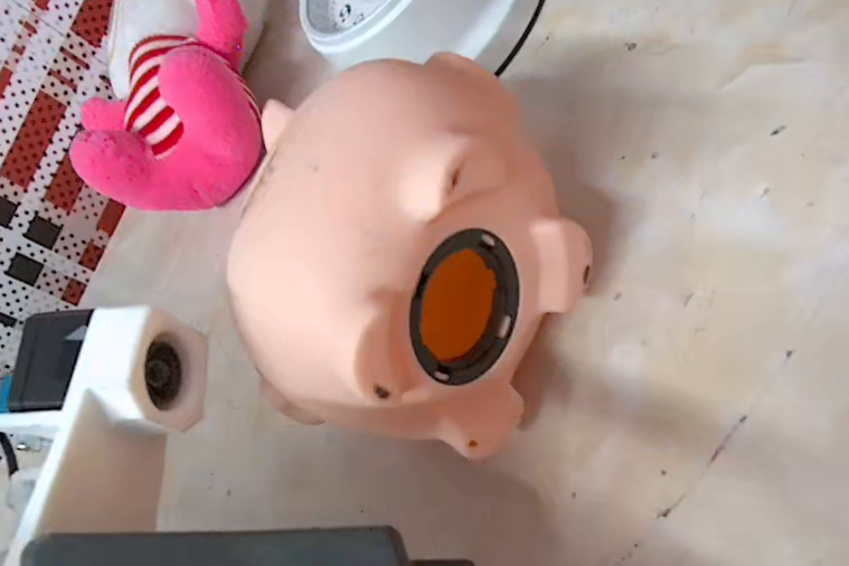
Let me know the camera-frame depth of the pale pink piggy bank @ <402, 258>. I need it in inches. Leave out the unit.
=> 8.2
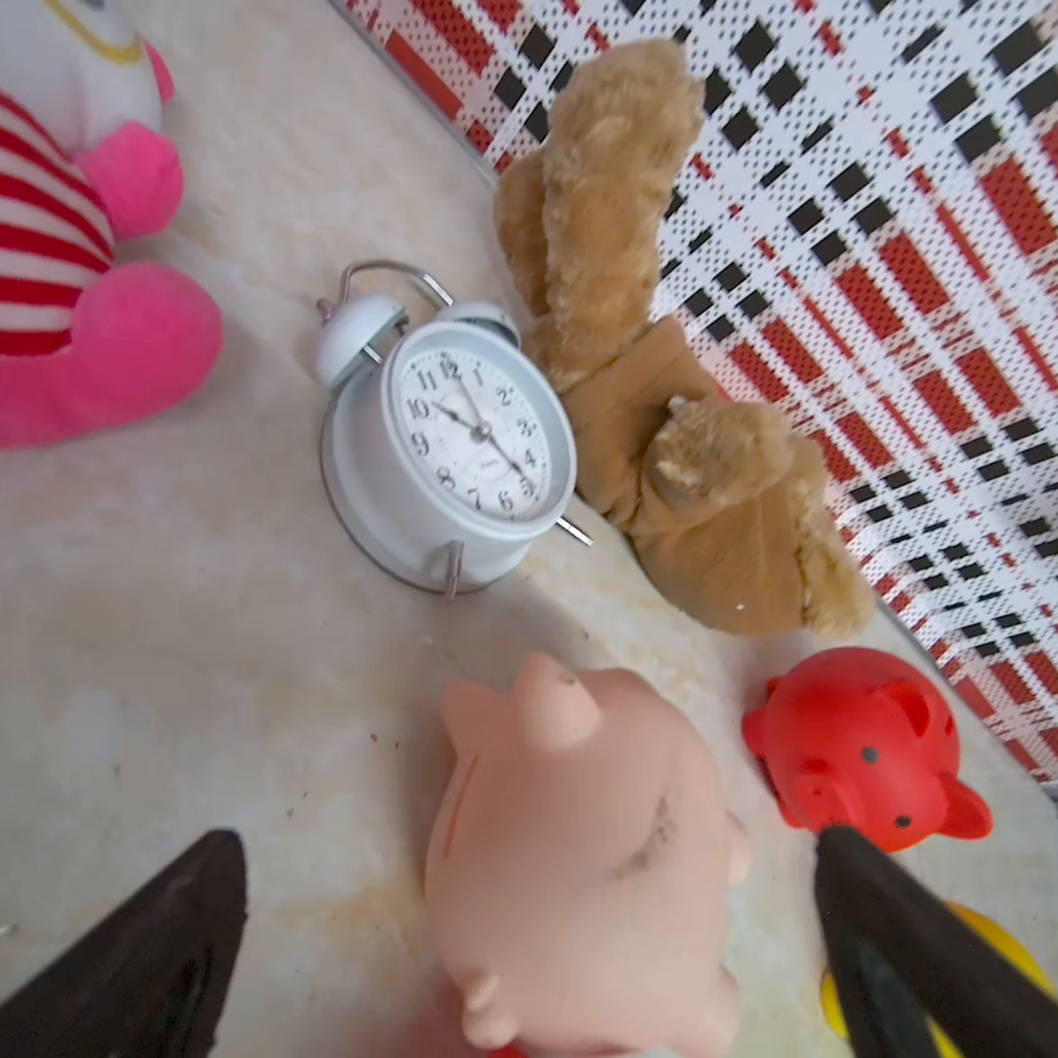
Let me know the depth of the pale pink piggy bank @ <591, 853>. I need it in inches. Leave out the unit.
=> 6.8
